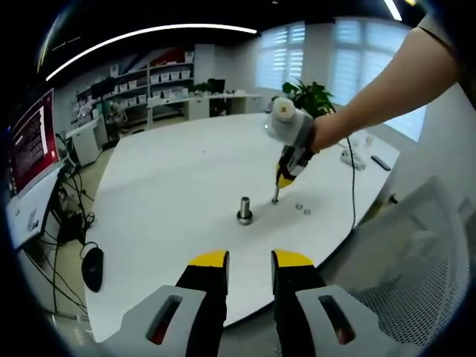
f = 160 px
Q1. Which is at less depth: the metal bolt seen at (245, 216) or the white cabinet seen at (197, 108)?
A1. The metal bolt

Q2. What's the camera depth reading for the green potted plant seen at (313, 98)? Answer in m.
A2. Approximately 0.822 meters

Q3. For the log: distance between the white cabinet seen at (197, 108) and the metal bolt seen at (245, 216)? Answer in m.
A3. Approximately 2.929 meters

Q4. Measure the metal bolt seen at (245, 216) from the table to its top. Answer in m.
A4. Approximately 0.064 meters

